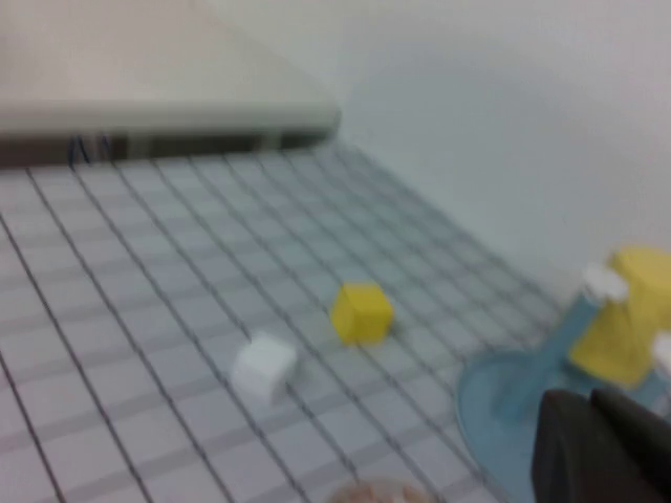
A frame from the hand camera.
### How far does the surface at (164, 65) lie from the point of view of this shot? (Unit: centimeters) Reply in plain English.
Relative to the camera, the surface at (164, 65) sits at a depth of 78.6 cm.

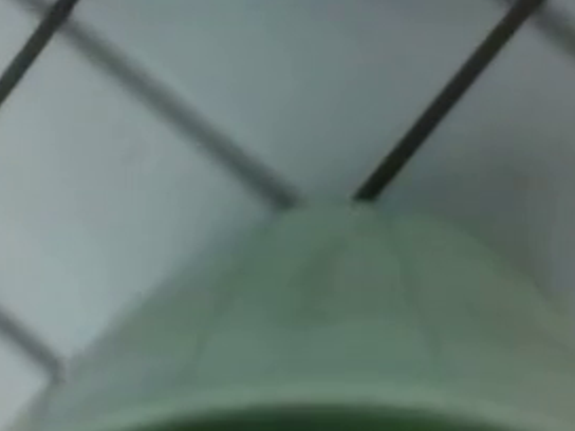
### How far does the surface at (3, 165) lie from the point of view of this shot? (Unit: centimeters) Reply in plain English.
Relative to the camera, the surface at (3, 165) sits at a depth of 18.1 cm.

